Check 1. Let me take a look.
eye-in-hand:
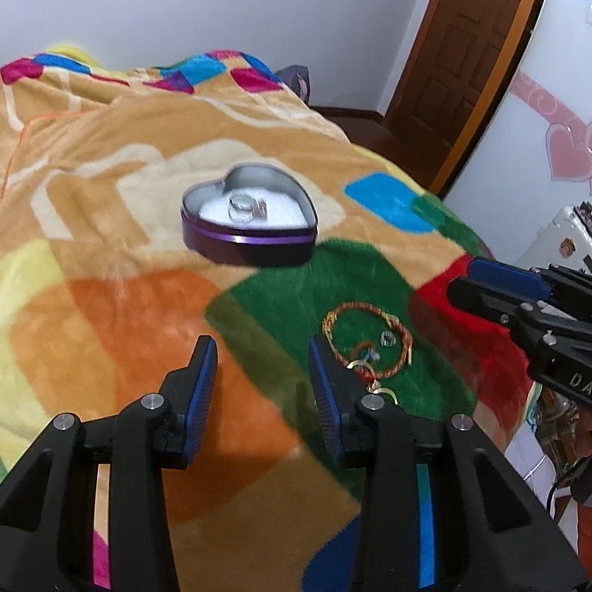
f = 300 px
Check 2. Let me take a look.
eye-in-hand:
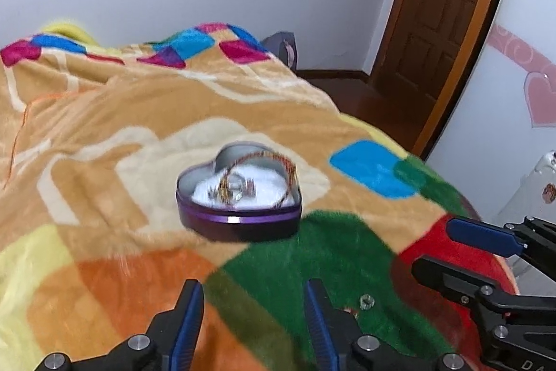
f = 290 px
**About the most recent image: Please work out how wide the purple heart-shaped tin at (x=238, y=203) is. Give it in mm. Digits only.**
98

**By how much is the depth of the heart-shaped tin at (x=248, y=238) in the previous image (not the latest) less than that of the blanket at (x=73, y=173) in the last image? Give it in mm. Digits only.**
39

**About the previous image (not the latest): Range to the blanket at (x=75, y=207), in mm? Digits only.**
219

